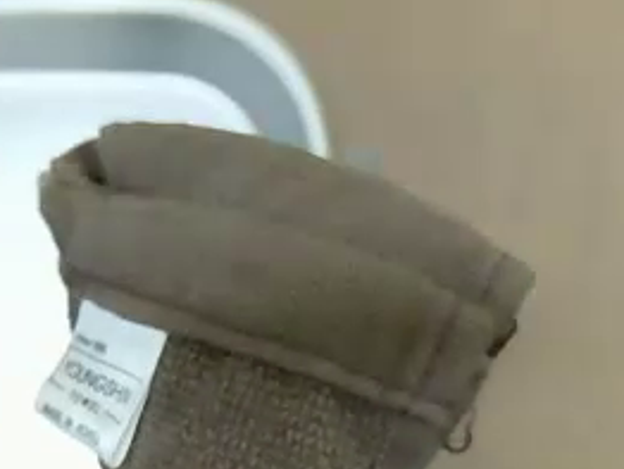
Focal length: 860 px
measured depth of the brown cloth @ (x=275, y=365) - 5 inches
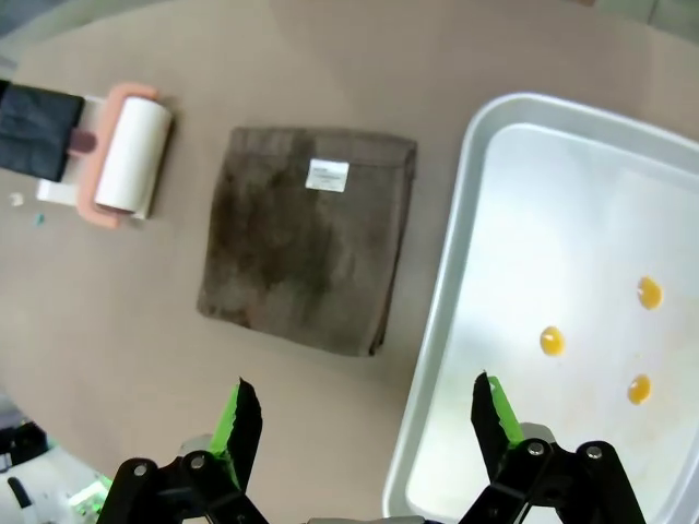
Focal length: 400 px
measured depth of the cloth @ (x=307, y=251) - 12 inches
